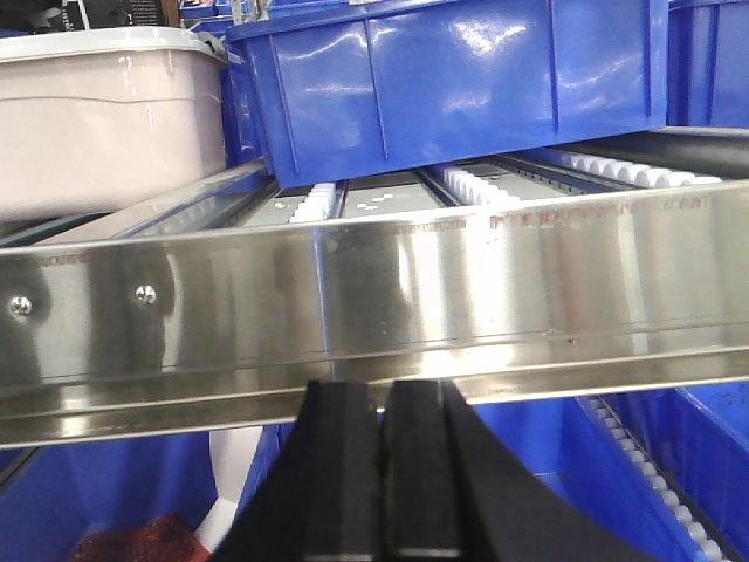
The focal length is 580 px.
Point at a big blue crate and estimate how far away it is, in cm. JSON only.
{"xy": [393, 84], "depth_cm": 60.5}
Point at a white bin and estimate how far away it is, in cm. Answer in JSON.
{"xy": [110, 111], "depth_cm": 51.2}
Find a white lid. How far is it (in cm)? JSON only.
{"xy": [142, 38], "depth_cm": 49.9}
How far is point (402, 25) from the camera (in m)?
0.599
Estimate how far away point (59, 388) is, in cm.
27.5
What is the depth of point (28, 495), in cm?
76.3
